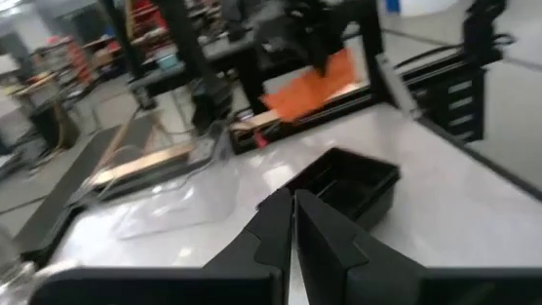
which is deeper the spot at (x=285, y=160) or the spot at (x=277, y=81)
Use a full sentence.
Depth comparison of the spot at (x=285, y=160) and the spot at (x=277, y=81): the farther is the spot at (x=277, y=81).
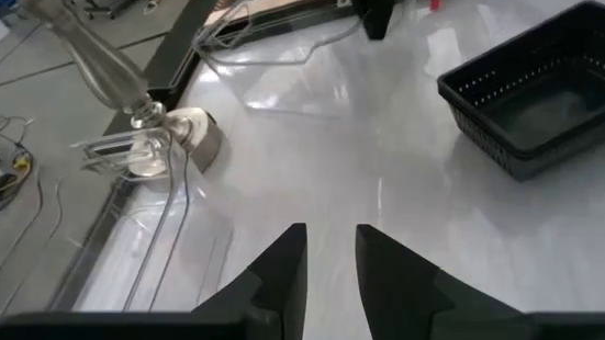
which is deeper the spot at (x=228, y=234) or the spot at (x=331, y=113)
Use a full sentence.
Depth comparison of the spot at (x=228, y=234) and the spot at (x=331, y=113): the farther is the spot at (x=331, y=113).
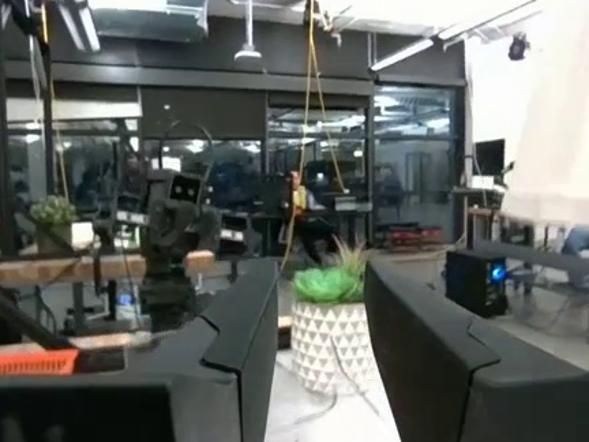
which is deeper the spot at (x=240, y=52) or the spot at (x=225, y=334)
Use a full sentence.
Depth comparison of the spot at (x=240, y=52) and the spot at (x=225, y=334): the farther is the spot at (x=240, y=52).
